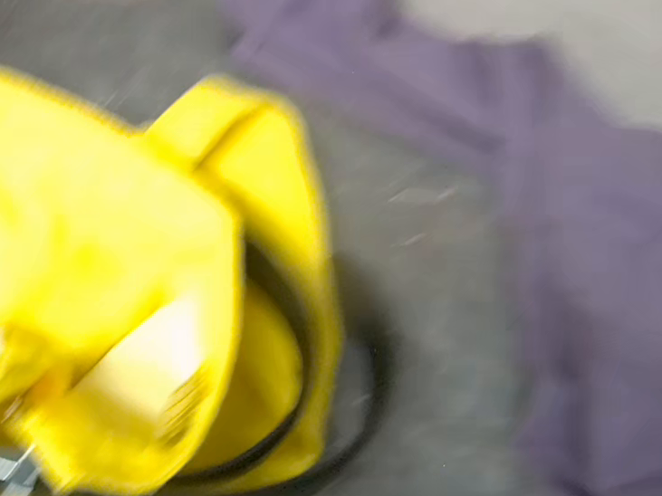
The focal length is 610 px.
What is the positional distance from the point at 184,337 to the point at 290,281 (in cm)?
7.2

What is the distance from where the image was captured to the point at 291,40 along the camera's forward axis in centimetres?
43.5

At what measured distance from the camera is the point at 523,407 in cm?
32.5

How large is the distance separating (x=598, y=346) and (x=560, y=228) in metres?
0.089

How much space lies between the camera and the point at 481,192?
0.413 meters

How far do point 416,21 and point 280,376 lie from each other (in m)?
0.297

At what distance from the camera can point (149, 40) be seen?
17.63 inches

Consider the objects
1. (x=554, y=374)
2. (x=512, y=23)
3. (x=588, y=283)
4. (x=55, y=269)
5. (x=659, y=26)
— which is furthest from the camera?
(x=512, y=23)

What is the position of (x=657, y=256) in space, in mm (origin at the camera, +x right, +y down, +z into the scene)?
(184, 6, 381)

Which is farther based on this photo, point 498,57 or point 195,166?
point 498,57

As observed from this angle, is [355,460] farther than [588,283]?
No

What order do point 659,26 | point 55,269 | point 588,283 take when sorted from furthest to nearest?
point 659,26 → point 588,283 → point 55,269

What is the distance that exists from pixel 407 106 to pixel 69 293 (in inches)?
9.84

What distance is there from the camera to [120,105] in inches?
15.87

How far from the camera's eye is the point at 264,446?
0.272 meters

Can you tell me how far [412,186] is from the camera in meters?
0.405

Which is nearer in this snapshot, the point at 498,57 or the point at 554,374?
the point at 554,374

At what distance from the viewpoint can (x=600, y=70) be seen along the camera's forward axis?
0.446 metres

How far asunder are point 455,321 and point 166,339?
16.3 cm

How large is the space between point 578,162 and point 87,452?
321 millimetres

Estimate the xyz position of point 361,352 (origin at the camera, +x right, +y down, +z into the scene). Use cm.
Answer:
(1.4, 5.3, 32.6)

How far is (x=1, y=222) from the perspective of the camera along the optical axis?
27.7 centimetres

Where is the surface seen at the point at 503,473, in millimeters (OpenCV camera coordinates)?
(81, 102, 301)
